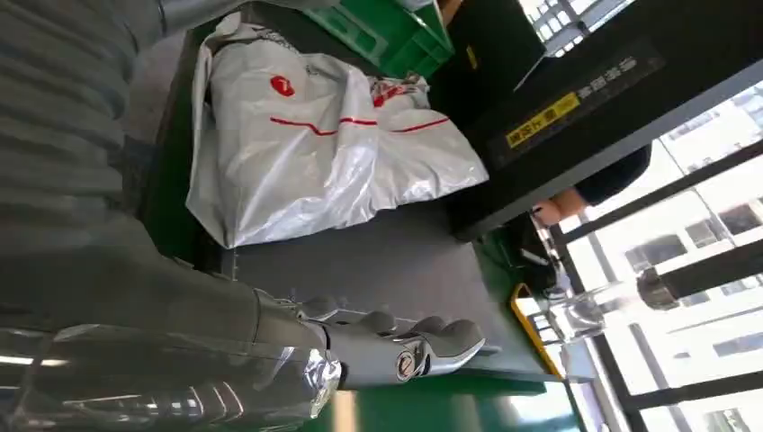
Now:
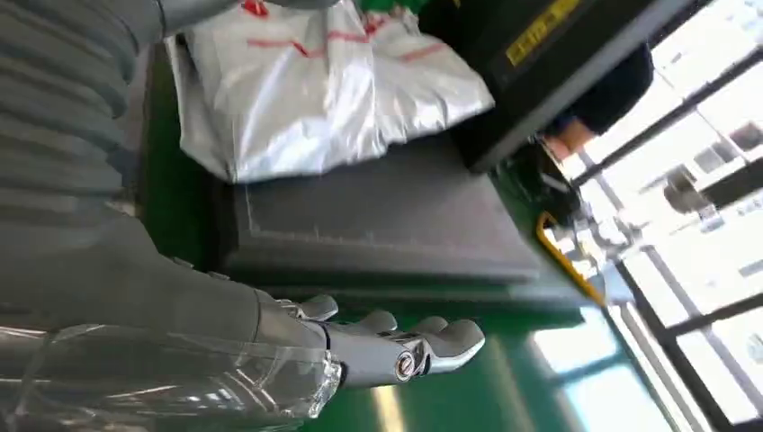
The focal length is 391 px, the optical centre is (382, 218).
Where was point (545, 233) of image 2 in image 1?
[518, 304]
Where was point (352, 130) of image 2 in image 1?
[345, 203]
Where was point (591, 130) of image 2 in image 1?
[585, 200]
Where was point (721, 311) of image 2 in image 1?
[690, 389]
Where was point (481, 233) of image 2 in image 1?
[455, 302]
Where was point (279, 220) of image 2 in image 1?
[265, 279]
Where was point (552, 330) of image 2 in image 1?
[515, 396]
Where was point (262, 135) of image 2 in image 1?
[263, 211]
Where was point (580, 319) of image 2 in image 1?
[542, 389]
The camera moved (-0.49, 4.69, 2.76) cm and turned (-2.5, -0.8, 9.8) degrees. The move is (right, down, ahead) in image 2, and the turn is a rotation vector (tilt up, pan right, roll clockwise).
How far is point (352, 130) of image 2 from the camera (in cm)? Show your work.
Same point in image 1: (345, 203)
Lens distortion: small
Corrected for the turn = (345, 203) rotated by (2.5, 0.8, -9.8) degrees = (347, 192)
Disparity in y = 192 - 130 = 62 px
Pixels from centre = 192 - 218 = -26 px
Depth = (focal length · move down - pixels from centre · move ahead) / disparity = (391 · 4.69 - (-26) · 2.76) / 62 = (1833.79 - (-71.76)) / 62 = 1905.55 / 62 = 30.7 cm
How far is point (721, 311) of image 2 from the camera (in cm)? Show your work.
Same point in image 1: (690, 389)
Lens distortion: small
Corrected for the turn = (690, 389) rotated by (2.5, 0.8, -9.8) degrees = (717, 316)
Disparity in y = 316 - 311 = 5 px, too small to triangulate
Depth by eye ≈ 281.0 cm
